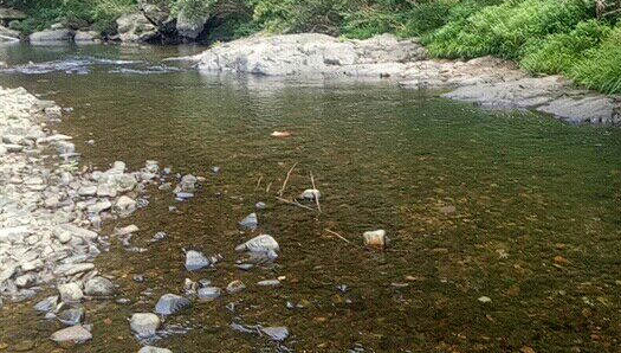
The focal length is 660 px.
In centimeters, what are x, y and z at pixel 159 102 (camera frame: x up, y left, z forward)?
(162, 327, 1484)

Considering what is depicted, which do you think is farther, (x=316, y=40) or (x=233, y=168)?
(x=316, y=40)

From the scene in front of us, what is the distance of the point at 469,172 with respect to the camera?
8045 mm

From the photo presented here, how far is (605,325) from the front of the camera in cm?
409

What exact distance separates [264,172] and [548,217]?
12.2ft

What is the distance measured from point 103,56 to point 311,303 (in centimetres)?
2457

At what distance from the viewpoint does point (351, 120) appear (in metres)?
11.8

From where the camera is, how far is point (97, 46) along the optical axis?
108 feet

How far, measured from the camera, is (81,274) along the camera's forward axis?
5424 mm

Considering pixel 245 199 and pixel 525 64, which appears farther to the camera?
pixel 525 64

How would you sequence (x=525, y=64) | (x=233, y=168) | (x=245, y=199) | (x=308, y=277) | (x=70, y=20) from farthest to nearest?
(x=70, y=20) → (x=525, y=64) → (x=233, y=168) → (x=245, y=199) → (x=308, y=277)

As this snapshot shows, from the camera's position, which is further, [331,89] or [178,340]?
[331,89]

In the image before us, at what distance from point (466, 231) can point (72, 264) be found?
3.38 metres

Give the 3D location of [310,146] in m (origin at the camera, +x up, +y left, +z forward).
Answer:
(0.45, -0.02, 9.88)

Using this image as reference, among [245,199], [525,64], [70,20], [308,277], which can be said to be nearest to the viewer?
[308,277]

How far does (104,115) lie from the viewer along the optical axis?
13.3 m

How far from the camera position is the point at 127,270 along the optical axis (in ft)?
18.0

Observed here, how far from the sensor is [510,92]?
43.5ft

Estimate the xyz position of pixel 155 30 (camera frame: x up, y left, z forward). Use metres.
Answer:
(7.60, 7.96, 35.27)

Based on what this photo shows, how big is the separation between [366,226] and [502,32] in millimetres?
11482

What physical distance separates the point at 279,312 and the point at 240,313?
27 centimetres

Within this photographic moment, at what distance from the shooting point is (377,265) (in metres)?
5.33

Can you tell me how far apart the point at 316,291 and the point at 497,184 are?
11.0ft
